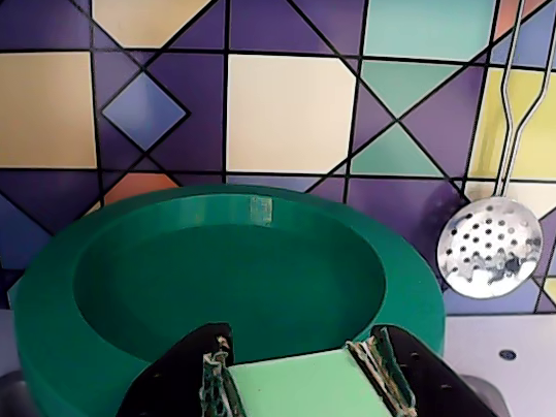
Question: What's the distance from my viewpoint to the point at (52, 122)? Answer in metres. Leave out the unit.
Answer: 0.306

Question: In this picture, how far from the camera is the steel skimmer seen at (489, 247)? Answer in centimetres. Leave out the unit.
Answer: 32.1

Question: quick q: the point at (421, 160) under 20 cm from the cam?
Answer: no

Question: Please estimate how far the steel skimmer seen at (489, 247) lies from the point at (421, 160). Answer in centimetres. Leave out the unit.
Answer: 5.4

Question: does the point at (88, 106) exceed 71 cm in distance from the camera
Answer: no

